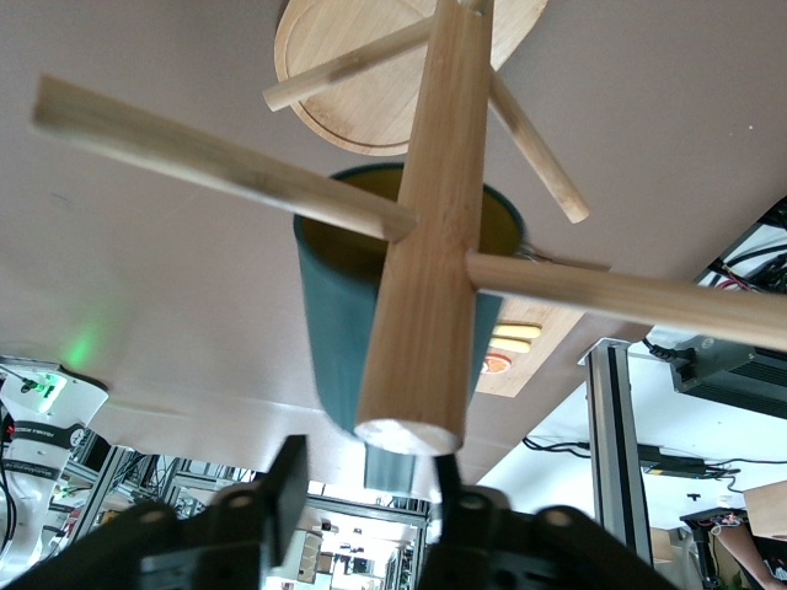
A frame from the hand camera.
What lateral and vertical jog brings the TCP onto the line toward the cup at pixel <332, 309> in inches?
=> 0.4 inches to the left, 2.4 inches up
